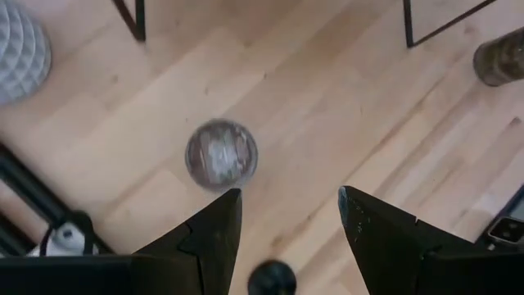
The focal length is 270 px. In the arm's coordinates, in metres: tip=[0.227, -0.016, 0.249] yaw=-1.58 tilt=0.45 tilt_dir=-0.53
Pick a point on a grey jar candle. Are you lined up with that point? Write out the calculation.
Grey jar candle: at (222, 154)
Spot straight below the gripper: (235, 174)
Error right in the picture ≈ -0.014 m
Error up in the picture ≈ 0.021 m
Picture right, in the arm's axes = (cos(yaw), sin(yaw)) = (cos(-1.58), sin(-1.58)) = (-0.009, -1.000)
Picture up, in the arm's axes = (-sin(yaw), cos(yaw)) = (1.000, -0.009)
Move = error right * picture right + error up * picture up = -0.014 * (-0.009, -1.000) + 0.021 * (1.000, -0.009) = (0.021, 0.014) m
New position = tip + move = (0.227, -0.016) + (0.021, 0.014) = (0.248, -0.002) m
Distance to move = sqrt(0.021^2 + 0.014^2) = 0.025 m
Lined up (within 0.02 m)? 0.025 >= 0.02, so no
